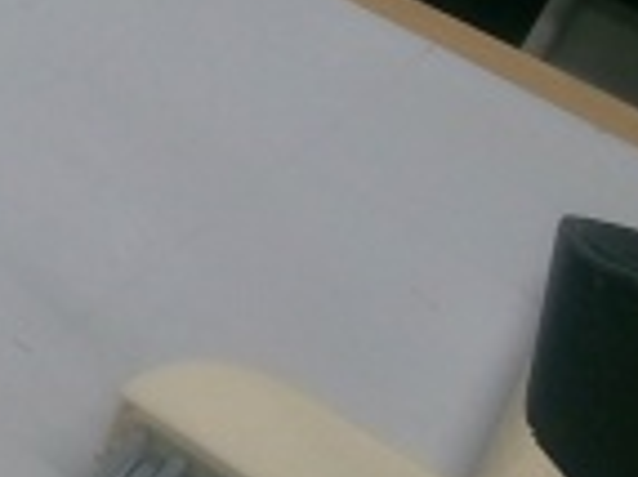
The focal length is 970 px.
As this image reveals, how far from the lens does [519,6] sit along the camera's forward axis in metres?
1.77

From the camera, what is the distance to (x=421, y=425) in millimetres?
258

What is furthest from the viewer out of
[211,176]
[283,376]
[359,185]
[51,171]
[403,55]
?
[403,55]

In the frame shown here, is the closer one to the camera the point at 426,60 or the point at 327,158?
the point at 327,158

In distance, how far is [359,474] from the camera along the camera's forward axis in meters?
0.20

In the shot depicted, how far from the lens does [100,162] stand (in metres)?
0.29

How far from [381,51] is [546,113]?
0.07 metres

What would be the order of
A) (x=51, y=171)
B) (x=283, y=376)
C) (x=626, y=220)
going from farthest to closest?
(x=626, y=220) → (x=51, y=171) → (x=283, y=376)

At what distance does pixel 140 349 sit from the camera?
0.784ft

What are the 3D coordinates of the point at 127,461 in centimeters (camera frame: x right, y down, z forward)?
(-3.9, 4.5, 19.3)

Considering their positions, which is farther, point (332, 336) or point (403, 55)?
point (403, 55)

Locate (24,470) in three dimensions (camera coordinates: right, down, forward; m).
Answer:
(-0.062, 0.049, 0.197)

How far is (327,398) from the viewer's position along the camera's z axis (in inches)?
9.93

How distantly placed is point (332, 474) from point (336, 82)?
0.23m

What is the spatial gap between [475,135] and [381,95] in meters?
0.04

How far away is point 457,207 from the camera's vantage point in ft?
1.16

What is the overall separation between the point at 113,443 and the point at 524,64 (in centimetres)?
38.6

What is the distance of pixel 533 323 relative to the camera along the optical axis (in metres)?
0.32

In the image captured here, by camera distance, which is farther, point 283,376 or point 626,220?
point 626,220

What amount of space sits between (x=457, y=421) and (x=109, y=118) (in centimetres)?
14.5

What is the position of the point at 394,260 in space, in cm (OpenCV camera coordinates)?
(2.2, 0.7, 31.3)

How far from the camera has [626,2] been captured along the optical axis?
1670 mm

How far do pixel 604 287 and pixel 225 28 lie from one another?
0.33m
